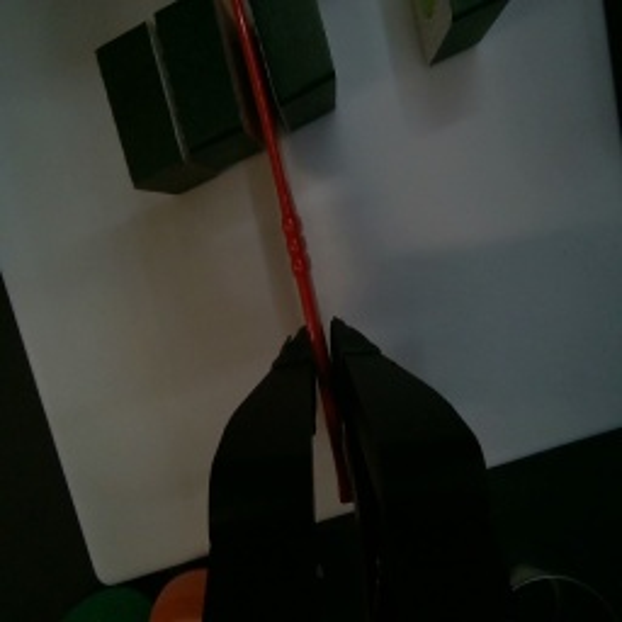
Prompt: How far away from the viewer does the surface at (171, 309) sit? No need to be exact.
Response: About 7 inches

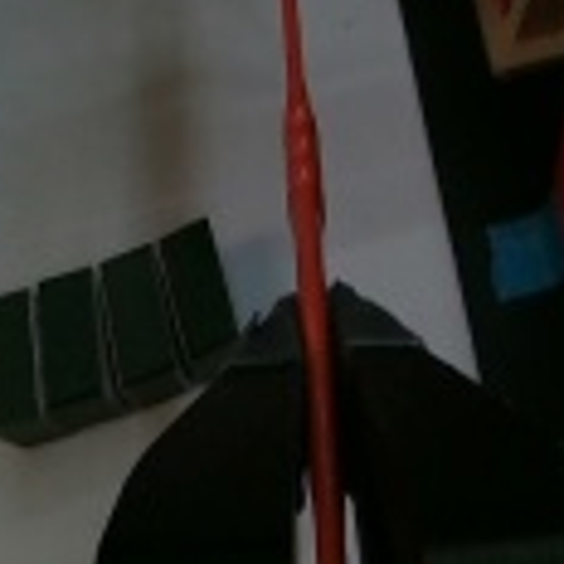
Prompt: How far away from the viewer does the surface at (114, 21) sit? No need to be exact.
Response: About 14 inches

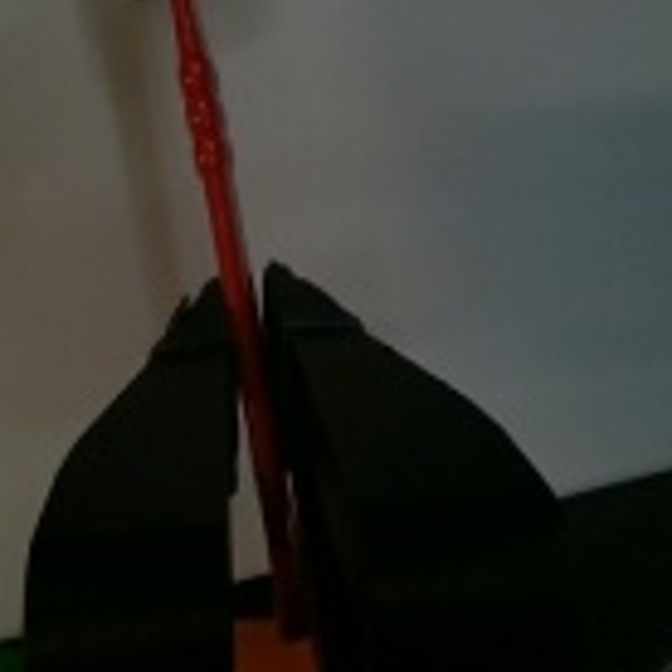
Prompt: How far away from the viewer does the surface at (650, 421) sit? No need to be exact.
Response: About 9 inches

